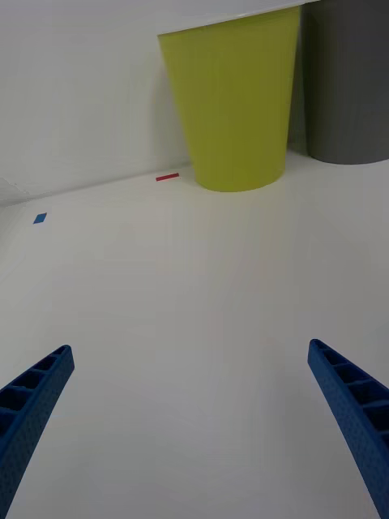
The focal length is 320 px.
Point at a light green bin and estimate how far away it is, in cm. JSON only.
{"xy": [235, 106], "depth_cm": 43.7}
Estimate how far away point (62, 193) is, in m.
0.653
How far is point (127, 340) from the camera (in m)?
0.308
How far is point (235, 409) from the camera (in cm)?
23.6
